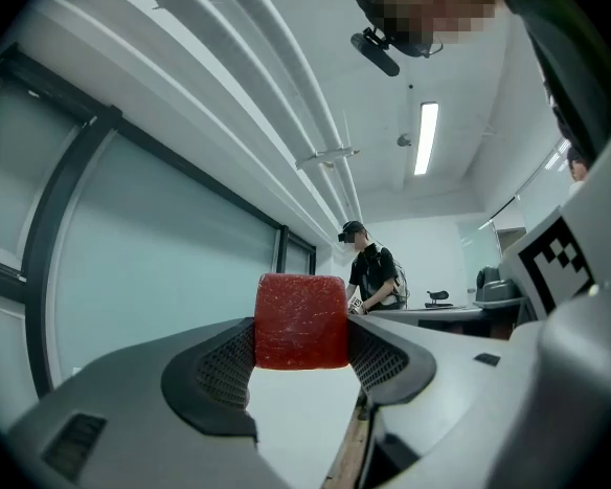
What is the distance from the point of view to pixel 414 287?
2440mm

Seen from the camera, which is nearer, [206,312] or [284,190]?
[206,312]

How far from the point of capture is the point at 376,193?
10.661ft

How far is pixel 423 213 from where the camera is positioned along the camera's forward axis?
106.89 inches

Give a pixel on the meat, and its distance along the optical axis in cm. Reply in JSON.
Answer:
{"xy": [300, 319], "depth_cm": 9.2}

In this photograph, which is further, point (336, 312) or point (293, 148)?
point (293, 148)

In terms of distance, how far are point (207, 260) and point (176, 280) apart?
0.799 feet

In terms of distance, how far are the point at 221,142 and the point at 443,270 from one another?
3.462 meters

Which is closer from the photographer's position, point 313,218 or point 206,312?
point 206,312

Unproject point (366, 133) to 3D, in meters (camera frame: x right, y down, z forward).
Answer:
(0.923, -1.660, 2.001)

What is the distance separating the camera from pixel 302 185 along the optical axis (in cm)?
137.8

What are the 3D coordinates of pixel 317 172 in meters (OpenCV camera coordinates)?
(0.096, -0.565, 1.169)

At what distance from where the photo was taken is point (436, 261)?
2.390m

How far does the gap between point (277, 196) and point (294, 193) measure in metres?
0.303

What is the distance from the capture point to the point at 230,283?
109.8cm

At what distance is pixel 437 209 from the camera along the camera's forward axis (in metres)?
2.592

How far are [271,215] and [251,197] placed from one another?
1.059 ft

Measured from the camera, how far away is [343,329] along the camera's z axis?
9.2cm
